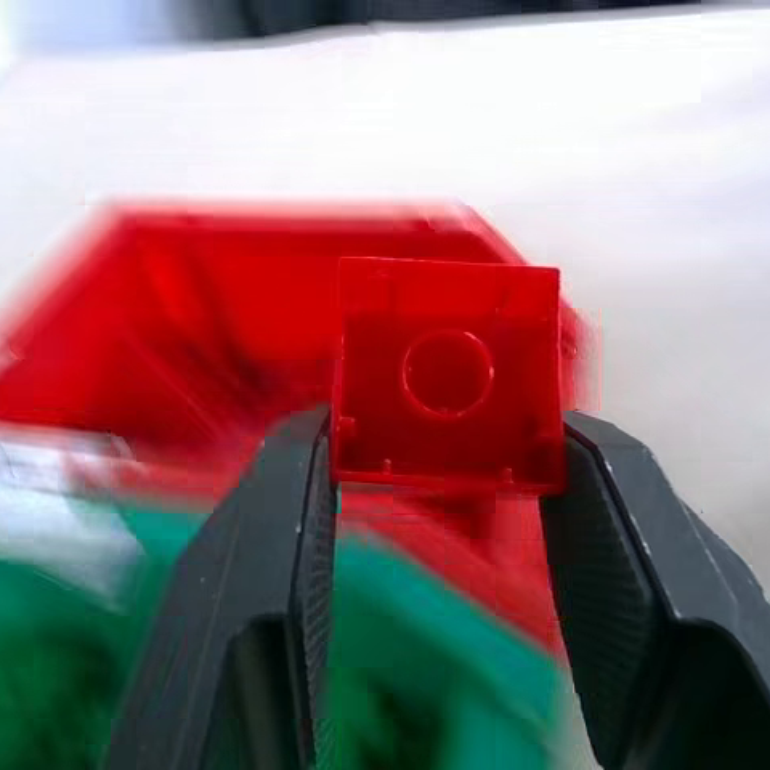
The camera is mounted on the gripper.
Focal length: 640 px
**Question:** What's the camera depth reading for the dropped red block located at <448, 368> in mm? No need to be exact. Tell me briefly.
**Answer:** Maybe 92 mm.

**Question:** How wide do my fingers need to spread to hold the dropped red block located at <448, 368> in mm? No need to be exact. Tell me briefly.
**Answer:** The dropped red block located at <448, 368>: about 32 mm.

